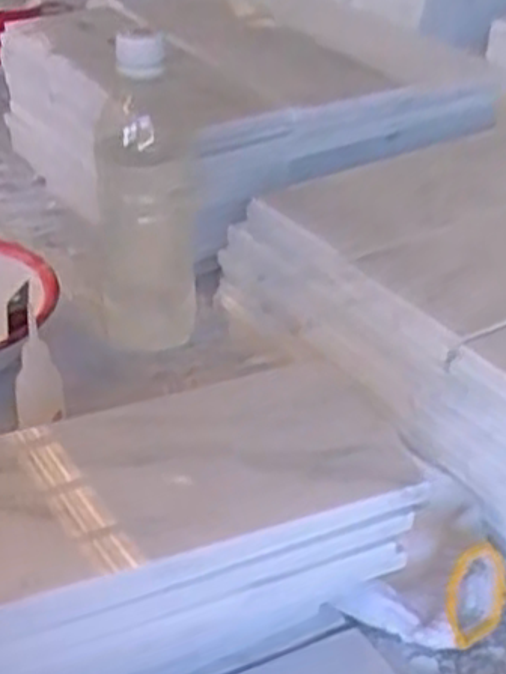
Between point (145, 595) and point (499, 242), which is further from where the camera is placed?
point (499, 242)

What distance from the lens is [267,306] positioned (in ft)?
2.388

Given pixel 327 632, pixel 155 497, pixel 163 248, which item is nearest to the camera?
pixel 155 497

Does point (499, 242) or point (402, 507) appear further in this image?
point (499, 242)

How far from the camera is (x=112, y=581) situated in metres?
0.378

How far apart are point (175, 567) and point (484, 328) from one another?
0.268 metres

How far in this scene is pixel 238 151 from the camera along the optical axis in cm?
83.3

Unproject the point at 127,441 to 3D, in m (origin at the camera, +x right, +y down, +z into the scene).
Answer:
(-0.056, 0.046, 0.445)

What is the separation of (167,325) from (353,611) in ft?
1.018

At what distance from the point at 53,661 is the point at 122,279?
0.404 metres

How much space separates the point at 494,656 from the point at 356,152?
51.1 cm

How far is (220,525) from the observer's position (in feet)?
1.304

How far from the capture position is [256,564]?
0.417 metres

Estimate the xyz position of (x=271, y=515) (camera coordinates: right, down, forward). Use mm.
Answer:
(8, 72, 406)

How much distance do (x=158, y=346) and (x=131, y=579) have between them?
387 mm

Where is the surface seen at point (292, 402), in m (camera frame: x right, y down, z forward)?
(0.018, 0.031, 0.475)

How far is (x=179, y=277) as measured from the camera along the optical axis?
73.9 centimetres

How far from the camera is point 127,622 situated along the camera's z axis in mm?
400

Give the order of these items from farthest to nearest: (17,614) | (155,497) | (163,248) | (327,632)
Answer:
(163,248) > (327,632) > (155,497) > (17,614)

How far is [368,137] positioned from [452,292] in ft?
1.040

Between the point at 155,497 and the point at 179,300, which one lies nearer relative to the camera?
the point at 155,497

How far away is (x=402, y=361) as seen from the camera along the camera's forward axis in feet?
2.025

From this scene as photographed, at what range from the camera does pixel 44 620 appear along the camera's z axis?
1.217ft
